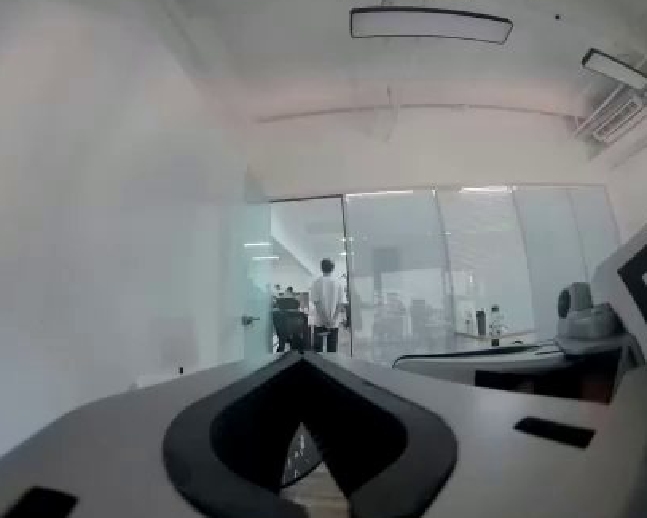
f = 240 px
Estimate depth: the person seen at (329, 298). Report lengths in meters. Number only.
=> 2.747
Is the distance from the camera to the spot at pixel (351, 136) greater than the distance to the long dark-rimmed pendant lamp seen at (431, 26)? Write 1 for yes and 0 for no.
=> 1
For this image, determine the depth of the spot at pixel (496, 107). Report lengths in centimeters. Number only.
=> 264.1
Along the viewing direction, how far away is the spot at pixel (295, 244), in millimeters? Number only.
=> 2855
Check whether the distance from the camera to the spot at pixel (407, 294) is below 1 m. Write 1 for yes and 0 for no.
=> 0
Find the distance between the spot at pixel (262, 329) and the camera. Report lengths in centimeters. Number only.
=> 232.7
